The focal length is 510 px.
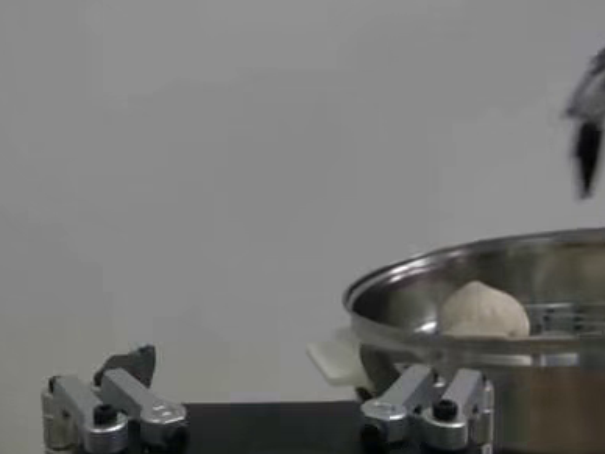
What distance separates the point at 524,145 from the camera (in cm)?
74.8

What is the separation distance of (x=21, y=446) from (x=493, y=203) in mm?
723

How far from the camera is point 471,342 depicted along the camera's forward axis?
0.310 metres

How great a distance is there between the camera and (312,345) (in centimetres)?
41.3

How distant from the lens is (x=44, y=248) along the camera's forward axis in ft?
2.032

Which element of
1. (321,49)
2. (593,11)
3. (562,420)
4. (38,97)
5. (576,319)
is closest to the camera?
(562,420)

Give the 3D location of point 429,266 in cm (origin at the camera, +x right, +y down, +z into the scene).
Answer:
(12.6, 4.0, 54.2)

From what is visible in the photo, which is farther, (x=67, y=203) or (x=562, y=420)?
(x=67, y=203)

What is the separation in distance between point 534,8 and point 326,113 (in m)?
0.316

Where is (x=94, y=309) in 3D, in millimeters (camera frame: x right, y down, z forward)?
(-273, 108, 640)

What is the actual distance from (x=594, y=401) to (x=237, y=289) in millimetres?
457

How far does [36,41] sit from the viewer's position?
598 mm

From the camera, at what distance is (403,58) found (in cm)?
70.0

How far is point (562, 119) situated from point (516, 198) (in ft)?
0.409

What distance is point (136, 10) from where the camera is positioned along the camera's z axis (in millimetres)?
621

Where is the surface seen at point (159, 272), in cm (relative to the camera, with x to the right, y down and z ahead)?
(-18.8, 5.9, 65.4)

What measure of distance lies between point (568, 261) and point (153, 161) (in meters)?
0.475

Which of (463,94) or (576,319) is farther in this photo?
(463,94)

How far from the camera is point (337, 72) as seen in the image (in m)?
0.682

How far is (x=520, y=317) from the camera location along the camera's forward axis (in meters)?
0.471

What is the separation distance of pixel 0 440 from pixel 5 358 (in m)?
0.115

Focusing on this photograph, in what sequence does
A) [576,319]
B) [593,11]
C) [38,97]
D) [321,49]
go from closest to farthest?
[576,319] → [38,97] → [321,49] → [593,11]

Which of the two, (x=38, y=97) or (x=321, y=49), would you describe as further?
(x=321, y=49)
